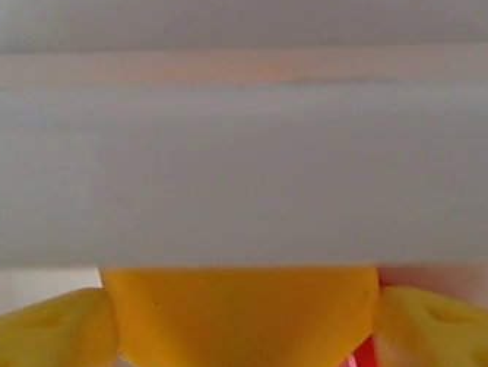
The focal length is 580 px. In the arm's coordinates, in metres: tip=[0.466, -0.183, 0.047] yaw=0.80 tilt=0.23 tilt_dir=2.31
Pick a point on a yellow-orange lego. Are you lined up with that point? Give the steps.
Yellow-orange lego: pixel (241, 338)
Where the gripper would land: (244, 317)
Gap right in the picture ~ 0.000 m
Gap up in the picture ~ 0.003 m
Picture right, in the arm's axes = (cos(yaw), sin(yaw)) = (cos(0.80), sin(0.80)) = (0.697, 0.717)
Picture up, in the arm's axes = (-sin(yaw), cos(yaw)) = (-0.717, 0.697)
Move = gap right * picture right + gap up * picture up = 0.000 * (0.697, 0.717) + 0.003 * (-0.717, 0.697) = (-0.002, 0.002) m
New position = tip + move = (0.466, -0.183) + (-0.002, 0.002) = (0.464, -0.181) m
Distance to move = sqrt((-0.002)**2 + 0.002**2) = 0.003 m
Lined up (within 0.02 m)? 0.003 < 0.02, so yes
